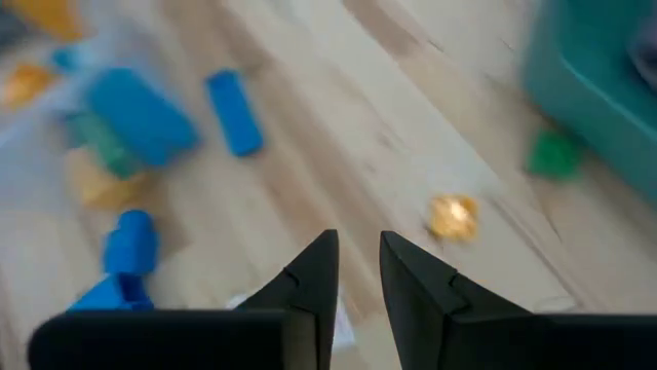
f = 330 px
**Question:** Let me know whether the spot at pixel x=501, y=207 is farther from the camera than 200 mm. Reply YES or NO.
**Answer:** YES

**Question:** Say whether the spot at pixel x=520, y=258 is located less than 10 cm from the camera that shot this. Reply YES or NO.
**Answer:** NO

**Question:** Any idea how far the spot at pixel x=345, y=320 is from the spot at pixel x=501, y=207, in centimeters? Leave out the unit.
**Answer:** 15.8

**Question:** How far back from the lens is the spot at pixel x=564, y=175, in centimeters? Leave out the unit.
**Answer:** 25.1

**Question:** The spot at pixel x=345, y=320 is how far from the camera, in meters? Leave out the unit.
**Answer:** 0.275

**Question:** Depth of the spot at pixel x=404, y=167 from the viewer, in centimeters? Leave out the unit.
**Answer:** 29.8

